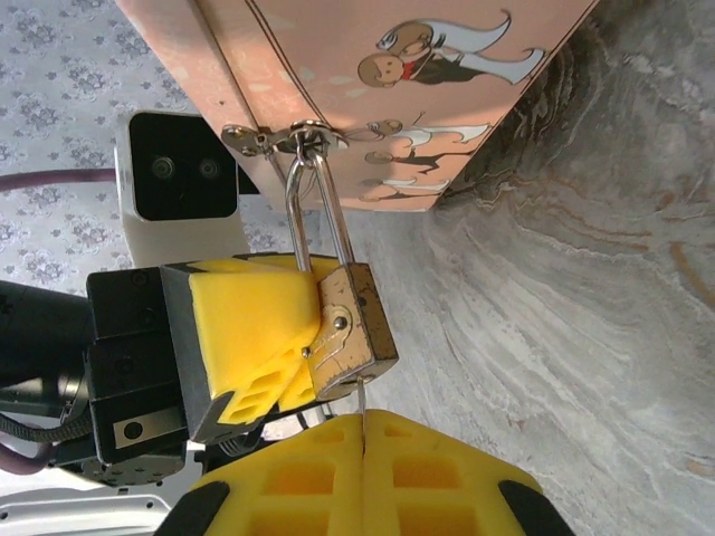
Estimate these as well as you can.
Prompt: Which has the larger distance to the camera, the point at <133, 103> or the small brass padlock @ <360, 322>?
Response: The point at <133, 103>

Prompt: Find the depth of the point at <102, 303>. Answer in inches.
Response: Around 5.9in

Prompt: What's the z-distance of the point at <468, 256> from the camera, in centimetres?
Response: Around 20.4cm

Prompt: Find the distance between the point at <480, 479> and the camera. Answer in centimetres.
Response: Around 6.3cm

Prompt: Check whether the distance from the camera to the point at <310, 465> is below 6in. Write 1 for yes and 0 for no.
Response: 1

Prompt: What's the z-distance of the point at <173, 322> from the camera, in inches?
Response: Around 5.3in

